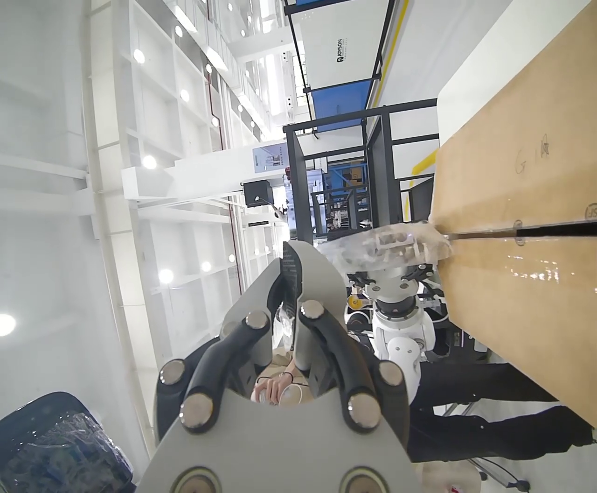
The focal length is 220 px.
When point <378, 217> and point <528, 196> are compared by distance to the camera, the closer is point <528, 196>.
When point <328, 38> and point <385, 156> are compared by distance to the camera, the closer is point <385, 156>.
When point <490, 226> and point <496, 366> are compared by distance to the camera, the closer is point <490, 226>.
